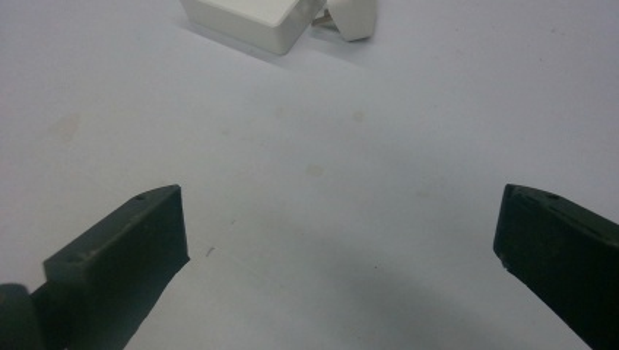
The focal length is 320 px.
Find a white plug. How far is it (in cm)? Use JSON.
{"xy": [349, 15], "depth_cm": 18.6}
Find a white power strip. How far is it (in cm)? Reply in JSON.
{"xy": [267, 24], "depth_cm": 19.2}
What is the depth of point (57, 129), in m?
0.21
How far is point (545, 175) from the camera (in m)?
0.16
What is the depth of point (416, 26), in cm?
20.9
